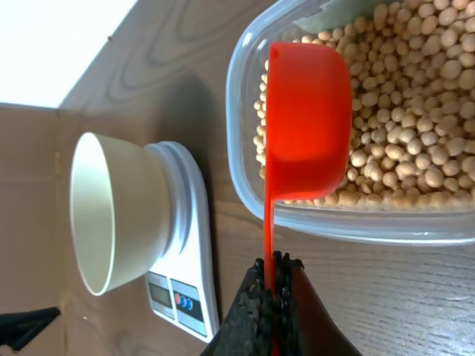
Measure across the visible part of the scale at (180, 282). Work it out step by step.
True span ~ 21.8 cm
Opposite edges: (167, 141), (184, 329)
Span in pixels = sqrt((184 - 167)**2 + (329 - 141)**2) = 189 px
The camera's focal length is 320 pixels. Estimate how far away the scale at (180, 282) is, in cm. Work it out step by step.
Distance = focal length * true span / span in pixels = 320 * 21.8 / 189 = 36.9 cm
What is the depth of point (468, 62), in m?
0.126
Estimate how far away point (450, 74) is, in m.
0.130
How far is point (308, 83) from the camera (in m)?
0.106
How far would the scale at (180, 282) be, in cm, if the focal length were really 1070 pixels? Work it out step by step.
Distance = focal length * true span / span in pixels = 1070 * 21.8 / 189 = 123.4 cm
